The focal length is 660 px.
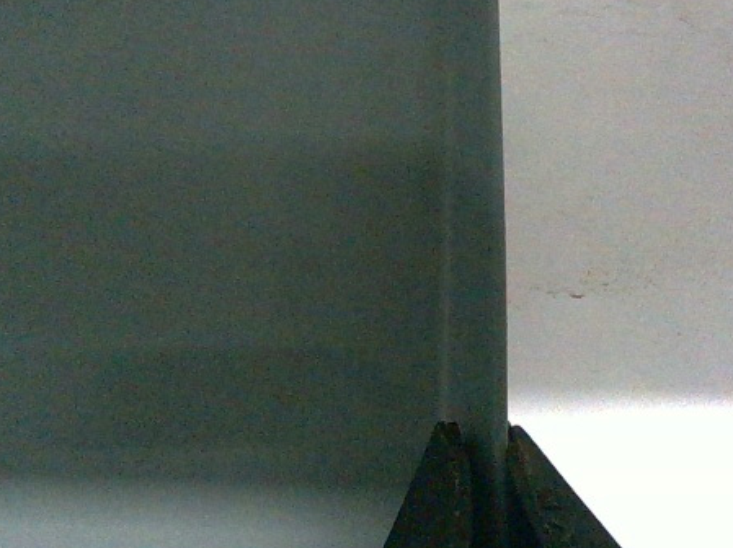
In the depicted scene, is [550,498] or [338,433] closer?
[550,498]

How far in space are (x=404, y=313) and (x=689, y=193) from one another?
6.30 inches

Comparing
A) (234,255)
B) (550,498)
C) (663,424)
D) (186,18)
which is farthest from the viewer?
(663,424)

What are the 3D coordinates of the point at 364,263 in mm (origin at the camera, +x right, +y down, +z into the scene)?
(0, -2, 123)

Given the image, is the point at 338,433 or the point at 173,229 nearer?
the point at 338,433

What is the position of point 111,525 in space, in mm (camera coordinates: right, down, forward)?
(-40, 39, 103)

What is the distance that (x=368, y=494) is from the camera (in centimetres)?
10.1

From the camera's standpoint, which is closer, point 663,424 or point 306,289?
point 306,289

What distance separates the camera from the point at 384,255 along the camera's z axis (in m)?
0.12

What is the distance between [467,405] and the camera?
0.10 m

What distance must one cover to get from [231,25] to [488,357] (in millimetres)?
103

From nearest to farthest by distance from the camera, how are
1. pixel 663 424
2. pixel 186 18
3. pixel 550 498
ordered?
pixel 550 498, pixel 186 18, pixel 663 424

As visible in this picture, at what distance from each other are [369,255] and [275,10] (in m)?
0.07

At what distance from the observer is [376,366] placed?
113 mm

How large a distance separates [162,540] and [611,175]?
0.20 m

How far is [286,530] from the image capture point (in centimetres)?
10.0

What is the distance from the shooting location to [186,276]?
123 millimetres

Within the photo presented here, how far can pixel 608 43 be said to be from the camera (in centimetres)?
26.9

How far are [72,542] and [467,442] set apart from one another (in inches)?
2.48

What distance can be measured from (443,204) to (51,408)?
7.9cm

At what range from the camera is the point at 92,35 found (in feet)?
0.51

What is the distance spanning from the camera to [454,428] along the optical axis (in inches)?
3.54

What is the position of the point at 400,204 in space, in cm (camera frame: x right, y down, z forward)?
(0.7, -1.4, 12.9)
